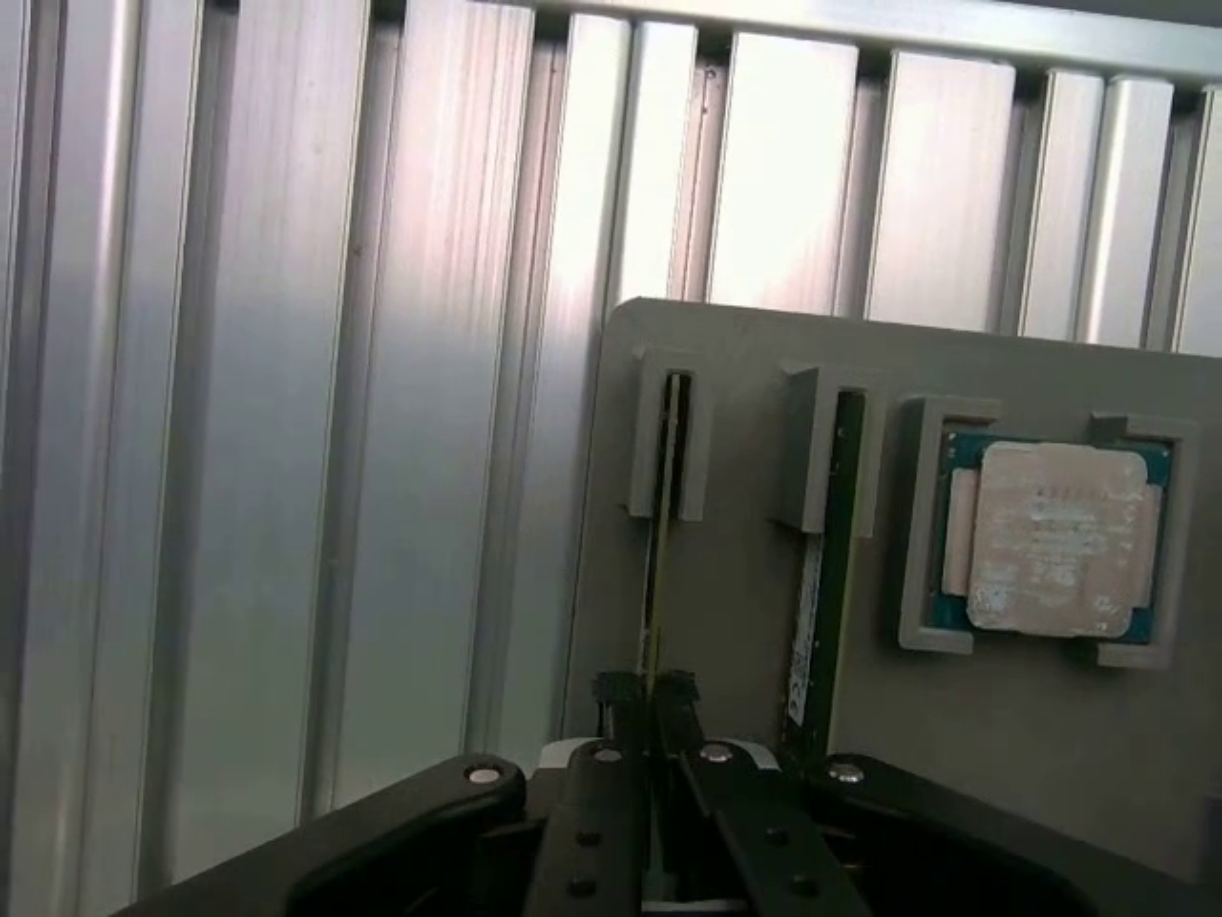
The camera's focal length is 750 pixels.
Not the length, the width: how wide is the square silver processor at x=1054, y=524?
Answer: 4.9 cm
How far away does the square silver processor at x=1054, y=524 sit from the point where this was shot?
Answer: 16.8 cm
